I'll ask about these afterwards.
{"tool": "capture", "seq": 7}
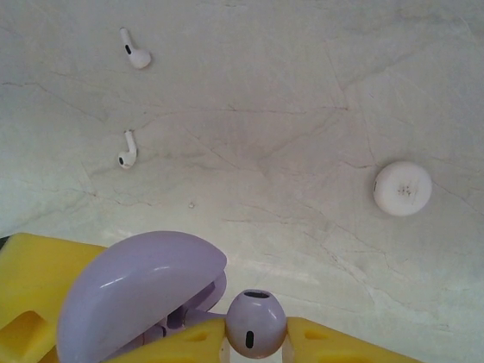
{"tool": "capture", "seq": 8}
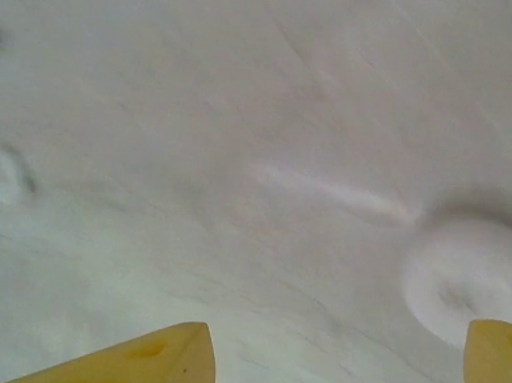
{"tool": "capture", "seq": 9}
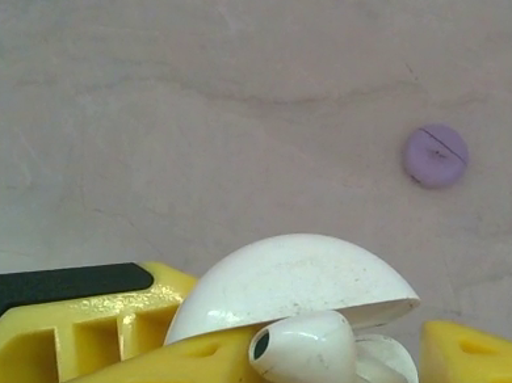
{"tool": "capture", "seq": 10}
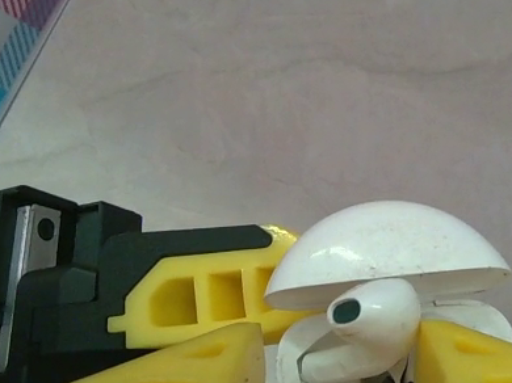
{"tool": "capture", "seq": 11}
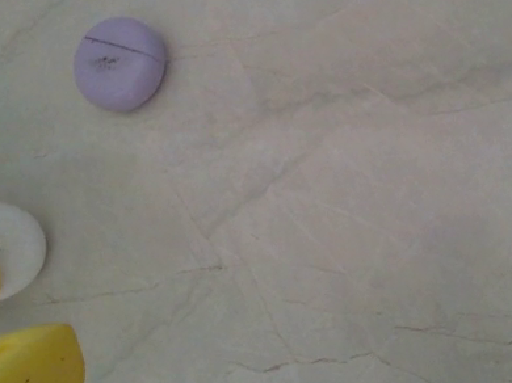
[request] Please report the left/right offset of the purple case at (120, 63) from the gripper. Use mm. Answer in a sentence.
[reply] The sideways correction needed to align the end effector with the purple case at (120, 63) is 108 millimetres left.
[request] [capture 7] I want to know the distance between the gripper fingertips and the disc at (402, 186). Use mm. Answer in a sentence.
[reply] Measured at the fingertips, my distance to the disc at (402, 186) is 241 millimetres.
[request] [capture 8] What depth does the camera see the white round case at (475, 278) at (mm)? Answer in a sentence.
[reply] The distance from the camera to the white round case at (475, 278) is 165 millimetres.
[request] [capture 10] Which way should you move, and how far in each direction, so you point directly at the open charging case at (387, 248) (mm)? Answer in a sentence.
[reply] The planar move that aligns the end effector with the open charging case at (387, 248) is 9 millimetres right and 16 millimetres up.
